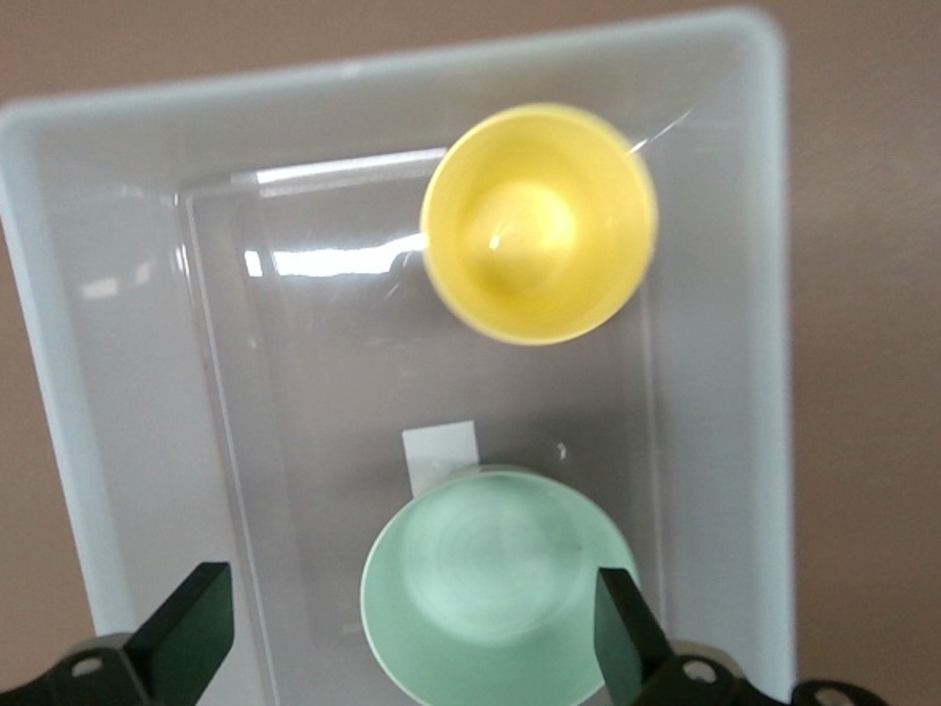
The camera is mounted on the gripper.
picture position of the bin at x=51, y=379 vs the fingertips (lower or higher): Higher
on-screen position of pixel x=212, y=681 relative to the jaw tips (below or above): Below
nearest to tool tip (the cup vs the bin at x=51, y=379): The bin
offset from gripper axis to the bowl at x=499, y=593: Right by 3.3 centimeters; down by 6.5 centimeters
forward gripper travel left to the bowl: 14.4 centimeters
